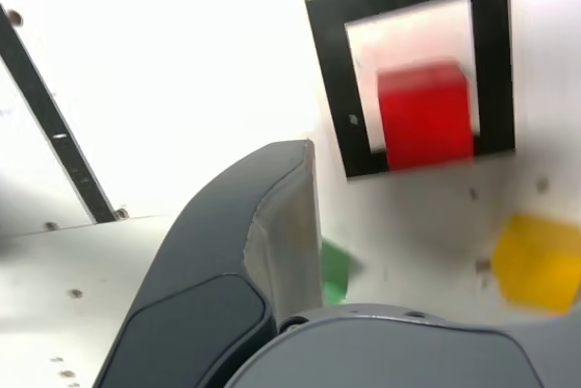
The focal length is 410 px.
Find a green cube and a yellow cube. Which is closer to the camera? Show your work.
Green cube: at (336, 269), depth ≈ 27.2 cm
Yellow cube: at (538, 259), depth ≈ 23.8 cm
Depths: 23.8 < 27.2
Answer: yellow cube
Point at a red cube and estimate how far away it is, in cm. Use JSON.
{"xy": [426, 115], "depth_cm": 18.4}
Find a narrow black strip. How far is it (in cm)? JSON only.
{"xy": [44, 108], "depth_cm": 25.9}
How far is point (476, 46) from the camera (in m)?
0.205
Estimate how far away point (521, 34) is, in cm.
20.0
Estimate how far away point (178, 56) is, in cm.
23.1
